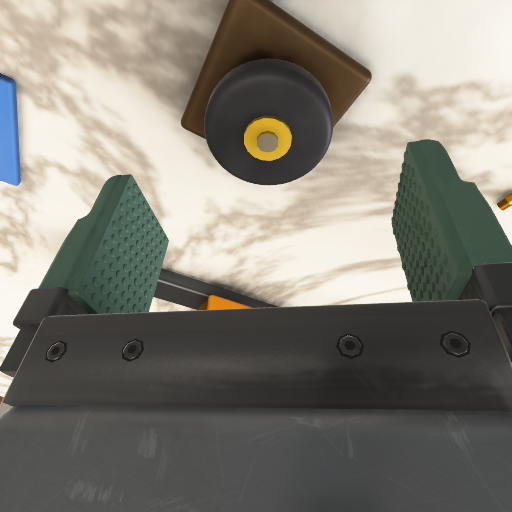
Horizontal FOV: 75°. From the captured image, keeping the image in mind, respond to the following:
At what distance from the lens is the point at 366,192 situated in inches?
8.89

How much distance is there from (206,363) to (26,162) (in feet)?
0.744

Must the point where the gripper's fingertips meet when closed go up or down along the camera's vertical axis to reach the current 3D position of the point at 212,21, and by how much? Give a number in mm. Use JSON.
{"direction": "up", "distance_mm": 85}

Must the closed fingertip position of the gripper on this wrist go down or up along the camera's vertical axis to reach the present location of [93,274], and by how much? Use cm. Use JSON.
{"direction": "down", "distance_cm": 2.7}

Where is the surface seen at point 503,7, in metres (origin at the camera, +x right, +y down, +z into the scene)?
(0.106, -0.106, 0.143)

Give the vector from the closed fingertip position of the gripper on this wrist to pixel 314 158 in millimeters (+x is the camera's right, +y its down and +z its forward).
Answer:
(24, -25, 33)

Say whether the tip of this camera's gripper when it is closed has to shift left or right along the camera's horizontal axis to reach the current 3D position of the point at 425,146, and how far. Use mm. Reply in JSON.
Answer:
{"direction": "right", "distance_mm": 47}

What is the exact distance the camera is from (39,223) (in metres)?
0.268

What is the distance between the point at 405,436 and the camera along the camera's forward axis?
0.051m

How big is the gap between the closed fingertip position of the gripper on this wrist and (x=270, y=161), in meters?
0.043

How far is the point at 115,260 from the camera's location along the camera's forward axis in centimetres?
11.0

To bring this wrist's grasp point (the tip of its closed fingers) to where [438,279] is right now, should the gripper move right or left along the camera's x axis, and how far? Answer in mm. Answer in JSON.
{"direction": "right", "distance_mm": 43}

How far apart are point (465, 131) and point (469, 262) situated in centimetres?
15.0

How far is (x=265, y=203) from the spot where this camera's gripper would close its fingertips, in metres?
0.110

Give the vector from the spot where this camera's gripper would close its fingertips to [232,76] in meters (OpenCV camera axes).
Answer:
(-0.014, -0.052, 0.008)

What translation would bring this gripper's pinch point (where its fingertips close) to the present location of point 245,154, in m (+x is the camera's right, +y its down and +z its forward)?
(-0.010, -0.027, 0.033)

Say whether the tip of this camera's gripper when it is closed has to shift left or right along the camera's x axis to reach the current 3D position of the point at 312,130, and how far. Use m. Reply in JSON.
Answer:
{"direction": "right", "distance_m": 0.021}

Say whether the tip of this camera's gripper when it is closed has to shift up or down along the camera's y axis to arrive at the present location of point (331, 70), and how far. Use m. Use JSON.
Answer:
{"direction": "up", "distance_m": 0.066}

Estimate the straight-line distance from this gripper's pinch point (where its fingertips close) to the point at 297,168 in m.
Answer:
0.047

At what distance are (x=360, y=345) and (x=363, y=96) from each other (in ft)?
0.514
